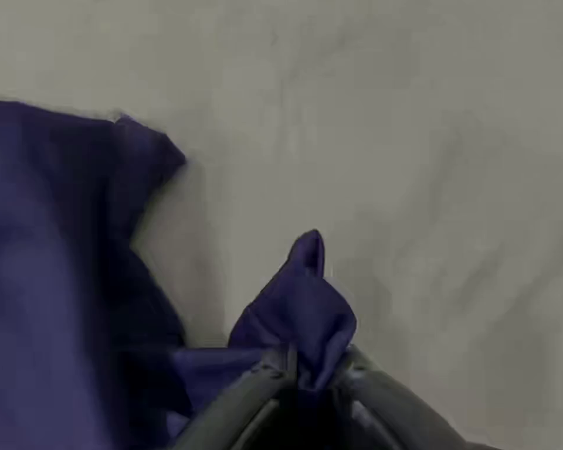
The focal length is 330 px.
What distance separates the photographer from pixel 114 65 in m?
0.218

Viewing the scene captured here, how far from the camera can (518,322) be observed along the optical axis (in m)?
0.134

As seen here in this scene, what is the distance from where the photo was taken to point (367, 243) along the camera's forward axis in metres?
0.157

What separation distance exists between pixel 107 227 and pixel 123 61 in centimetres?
13.8

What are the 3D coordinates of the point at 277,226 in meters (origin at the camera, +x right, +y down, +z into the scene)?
(-0.002, 0.001, 0.167)

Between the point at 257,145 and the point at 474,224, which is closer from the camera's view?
the point at 474,224

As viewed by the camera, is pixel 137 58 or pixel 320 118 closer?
pixel 320 118

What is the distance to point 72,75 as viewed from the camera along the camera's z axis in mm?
226

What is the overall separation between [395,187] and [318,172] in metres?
0.041

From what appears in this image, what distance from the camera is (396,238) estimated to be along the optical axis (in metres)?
0.155

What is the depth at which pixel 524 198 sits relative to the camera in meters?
0.147

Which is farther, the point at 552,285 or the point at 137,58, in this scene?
the point at 137,58

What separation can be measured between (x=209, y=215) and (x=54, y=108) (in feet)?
0.576

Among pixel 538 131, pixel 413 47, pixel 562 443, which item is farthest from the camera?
pixel 413 47

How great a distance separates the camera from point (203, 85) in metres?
0.196

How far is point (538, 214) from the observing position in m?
0.143

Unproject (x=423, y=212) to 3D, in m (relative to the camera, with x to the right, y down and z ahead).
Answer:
(0.070, -0.006, 0.156)

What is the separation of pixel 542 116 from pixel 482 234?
0.092 metres

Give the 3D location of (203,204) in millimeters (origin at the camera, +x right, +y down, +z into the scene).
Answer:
(-42, -11, 176)

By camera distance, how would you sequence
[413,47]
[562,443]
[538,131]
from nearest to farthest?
[562,443] → [538,131] → [413,47]

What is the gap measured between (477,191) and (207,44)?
0.639 ft

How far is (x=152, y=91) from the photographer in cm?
20.3

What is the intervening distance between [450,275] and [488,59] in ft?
0.470
